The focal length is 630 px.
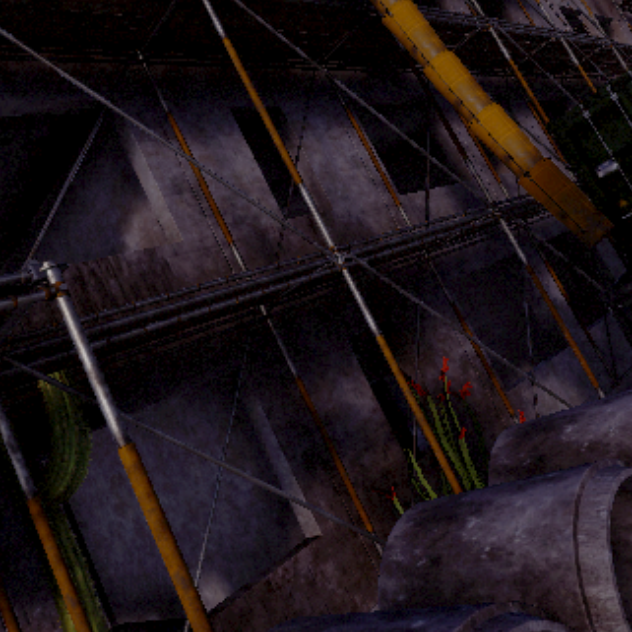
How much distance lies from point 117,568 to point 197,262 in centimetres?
771

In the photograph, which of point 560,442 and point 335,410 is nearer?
point 560,442

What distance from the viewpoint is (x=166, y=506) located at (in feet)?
35.3

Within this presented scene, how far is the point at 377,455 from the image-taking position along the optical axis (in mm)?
8777

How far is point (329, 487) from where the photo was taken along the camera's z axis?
8.05 meters

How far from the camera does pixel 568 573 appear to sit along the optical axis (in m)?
2.74

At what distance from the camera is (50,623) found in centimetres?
550

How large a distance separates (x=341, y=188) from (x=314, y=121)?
136cm

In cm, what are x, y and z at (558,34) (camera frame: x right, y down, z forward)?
(611, -722, 1607)

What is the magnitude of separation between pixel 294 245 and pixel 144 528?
237 inches

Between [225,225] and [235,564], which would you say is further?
[235,564]

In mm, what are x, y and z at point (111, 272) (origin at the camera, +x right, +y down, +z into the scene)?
(-2402, -524, 7174)

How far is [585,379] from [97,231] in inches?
394

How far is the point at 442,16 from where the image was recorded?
1193 cm

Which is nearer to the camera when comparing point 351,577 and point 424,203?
point 351,577

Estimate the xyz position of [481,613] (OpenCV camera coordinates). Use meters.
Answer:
(0.56, 1.01, 2.27)

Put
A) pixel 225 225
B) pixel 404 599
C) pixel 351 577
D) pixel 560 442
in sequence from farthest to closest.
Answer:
pixel 225 225
pixel 351 577
pixel 560 442
pixel 404 599

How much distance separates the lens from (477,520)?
3273 millimetres

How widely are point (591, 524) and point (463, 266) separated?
9.61 meters

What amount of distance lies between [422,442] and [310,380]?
943 centimetres

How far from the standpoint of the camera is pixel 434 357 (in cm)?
1044

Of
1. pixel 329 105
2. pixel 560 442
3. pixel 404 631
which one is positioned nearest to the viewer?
pixel 404 631

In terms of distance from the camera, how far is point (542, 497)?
122 inches
